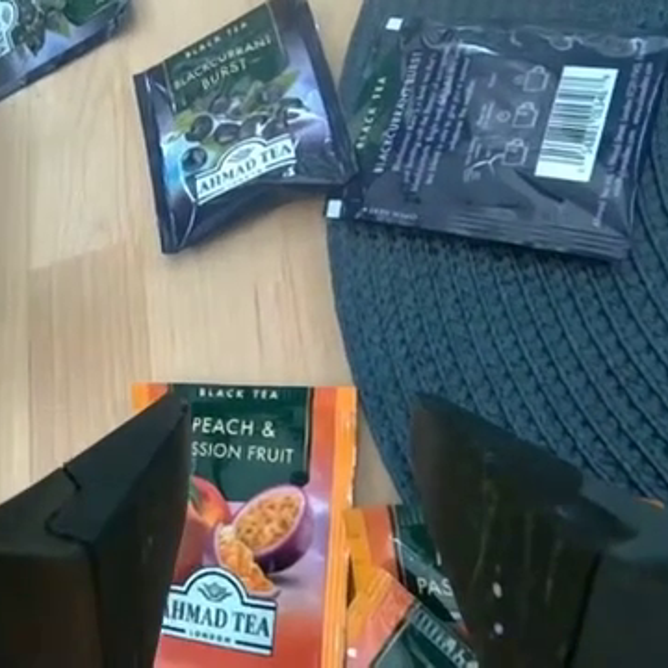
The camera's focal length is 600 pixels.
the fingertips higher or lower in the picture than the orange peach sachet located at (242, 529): Higher
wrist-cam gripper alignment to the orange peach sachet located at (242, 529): Left 0.01 m / down 0.04 m
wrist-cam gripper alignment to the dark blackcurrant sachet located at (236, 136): Left 0.01 m / up 0.05 m
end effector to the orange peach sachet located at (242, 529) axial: 0.03 m
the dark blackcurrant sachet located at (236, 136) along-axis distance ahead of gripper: 0.10 m
